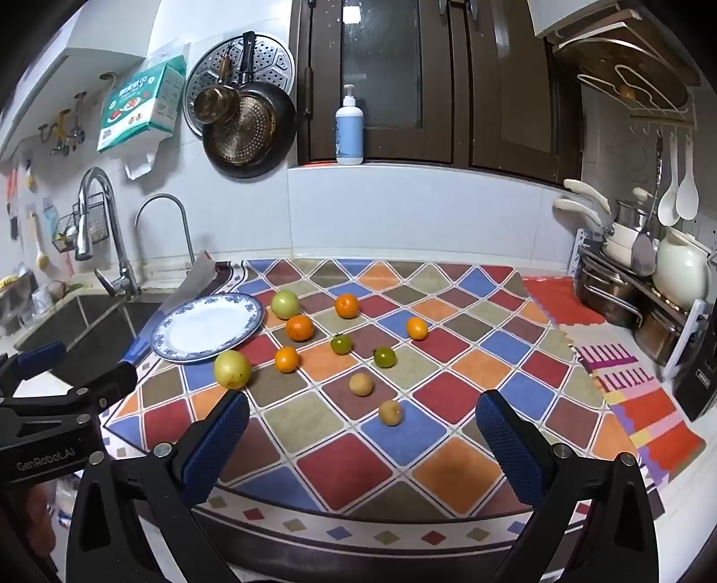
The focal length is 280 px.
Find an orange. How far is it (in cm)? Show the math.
Position in the image: (300, 326)
Edges: (286, 332), (312, 324)
Span in pixels = √((312 − 286)² + (332 − 324)²) = 27 px
Physical span ≈ 4.1 cm
Depth = focal length × physical span ÷ span in pixels = 280 × 4.1 ÷ 27 = 42.5 cm
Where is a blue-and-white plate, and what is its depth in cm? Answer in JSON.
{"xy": [205, 326], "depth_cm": 43.7}
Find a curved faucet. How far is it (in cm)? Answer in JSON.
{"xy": [125, 284], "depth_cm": 55.0}
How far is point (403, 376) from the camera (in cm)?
34.6
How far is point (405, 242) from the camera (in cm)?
60.3
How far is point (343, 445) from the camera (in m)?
0.254
